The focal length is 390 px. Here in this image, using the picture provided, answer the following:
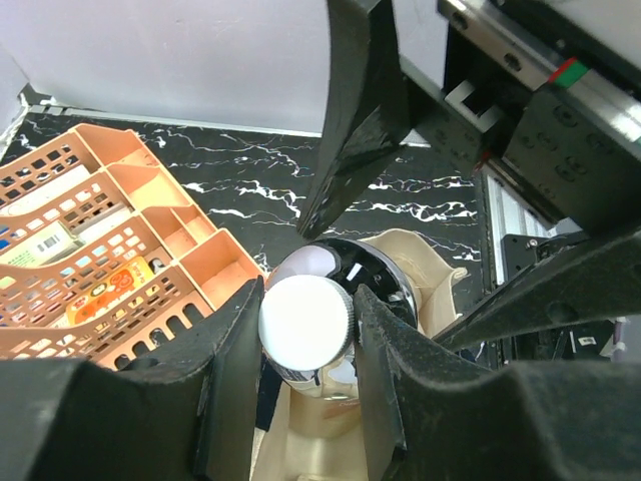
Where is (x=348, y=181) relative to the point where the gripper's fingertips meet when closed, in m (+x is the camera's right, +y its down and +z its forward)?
(0.018, -0.047, 0.033)

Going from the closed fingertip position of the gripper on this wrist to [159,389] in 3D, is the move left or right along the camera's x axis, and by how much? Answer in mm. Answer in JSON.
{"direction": "left", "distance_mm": 17}

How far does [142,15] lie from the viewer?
0.499m

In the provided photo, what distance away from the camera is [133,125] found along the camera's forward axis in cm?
61.0

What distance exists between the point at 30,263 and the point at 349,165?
42.4cm

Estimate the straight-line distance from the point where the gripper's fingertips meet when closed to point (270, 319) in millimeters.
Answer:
27

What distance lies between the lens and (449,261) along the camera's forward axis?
522mm

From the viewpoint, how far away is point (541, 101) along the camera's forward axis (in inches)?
3.96

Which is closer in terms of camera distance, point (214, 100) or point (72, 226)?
point (72, 226)

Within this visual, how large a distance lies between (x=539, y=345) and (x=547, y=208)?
0.379m

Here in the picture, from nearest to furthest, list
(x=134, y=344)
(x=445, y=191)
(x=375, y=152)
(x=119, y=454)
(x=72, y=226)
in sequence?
(x=119, y=454), (x=375, y=152), (x=134, y=344), (x=72, y=226), (x=445, y=191)

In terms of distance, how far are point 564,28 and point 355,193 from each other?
114 millimetres

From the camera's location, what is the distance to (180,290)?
0.469 metres

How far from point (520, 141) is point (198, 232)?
45.0cm

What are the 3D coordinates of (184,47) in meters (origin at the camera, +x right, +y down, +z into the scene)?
(-0.175, -0.267, 0.531)

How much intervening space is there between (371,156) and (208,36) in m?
0.437

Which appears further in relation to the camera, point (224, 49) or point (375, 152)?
point (224, 49)

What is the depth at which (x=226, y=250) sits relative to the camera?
1.563ft

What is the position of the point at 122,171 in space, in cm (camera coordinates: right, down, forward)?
(-23.9, -9.0, 49.0)

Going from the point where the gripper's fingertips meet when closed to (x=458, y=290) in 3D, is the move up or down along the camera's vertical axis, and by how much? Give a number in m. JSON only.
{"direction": "down", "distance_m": 0.041}

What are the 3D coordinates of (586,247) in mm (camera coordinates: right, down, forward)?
(78, 1, 111)

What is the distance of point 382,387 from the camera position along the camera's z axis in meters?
0.081

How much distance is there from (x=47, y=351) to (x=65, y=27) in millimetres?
442

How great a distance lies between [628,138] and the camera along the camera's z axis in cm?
8.9

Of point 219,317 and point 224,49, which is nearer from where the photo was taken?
point 219,317

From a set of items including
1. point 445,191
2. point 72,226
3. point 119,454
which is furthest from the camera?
point 445,191

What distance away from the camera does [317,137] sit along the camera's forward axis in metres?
0.607
